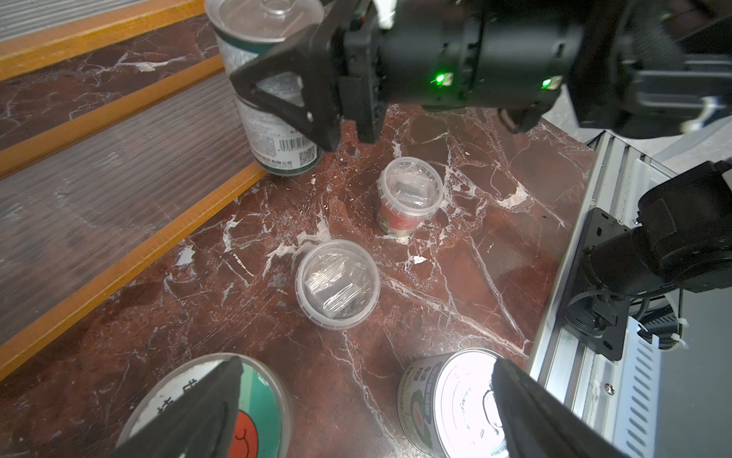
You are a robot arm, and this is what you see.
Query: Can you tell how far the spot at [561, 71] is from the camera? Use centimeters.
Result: 13.9
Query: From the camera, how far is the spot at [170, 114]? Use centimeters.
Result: 33.1
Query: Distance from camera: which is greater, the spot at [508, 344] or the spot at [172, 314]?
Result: spot at [508, 344]
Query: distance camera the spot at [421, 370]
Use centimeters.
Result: 21.0
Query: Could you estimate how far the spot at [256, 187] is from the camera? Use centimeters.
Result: 30.8
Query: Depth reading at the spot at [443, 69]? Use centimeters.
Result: 14.9
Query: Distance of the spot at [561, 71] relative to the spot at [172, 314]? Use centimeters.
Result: 33.3
